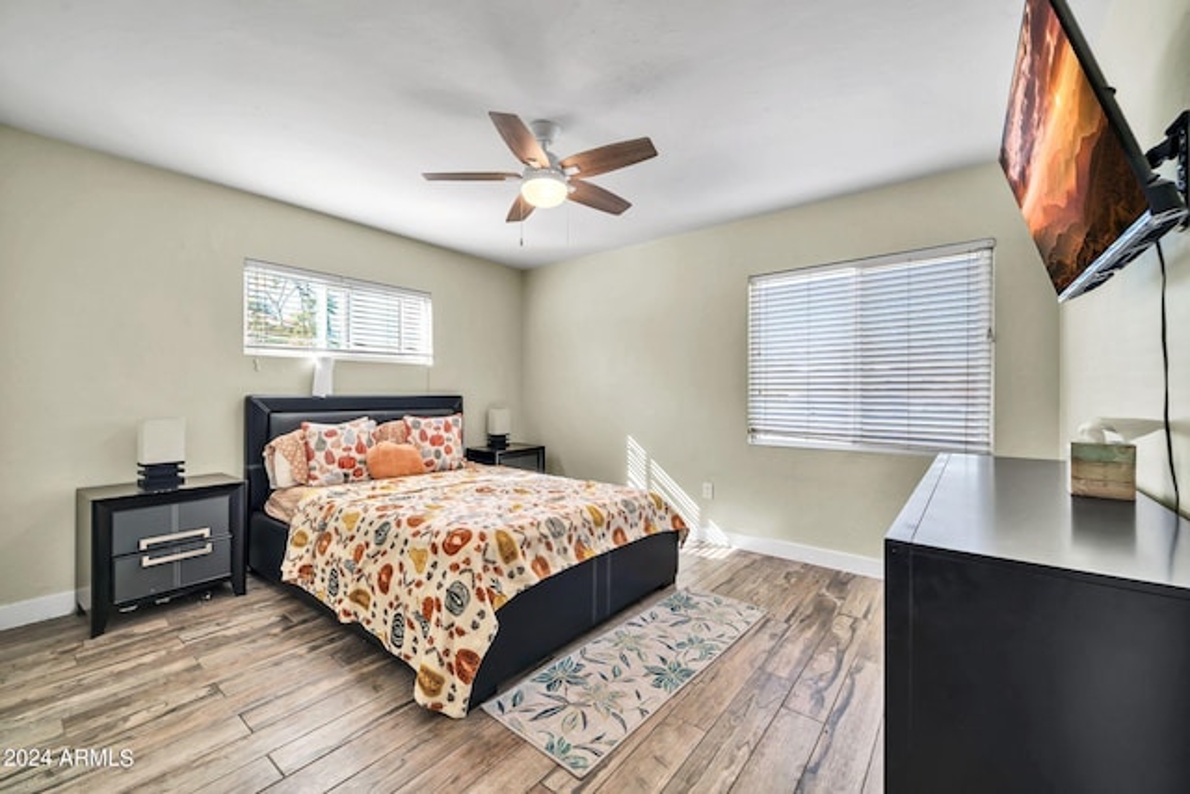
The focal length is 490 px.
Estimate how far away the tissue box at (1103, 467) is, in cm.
128.7
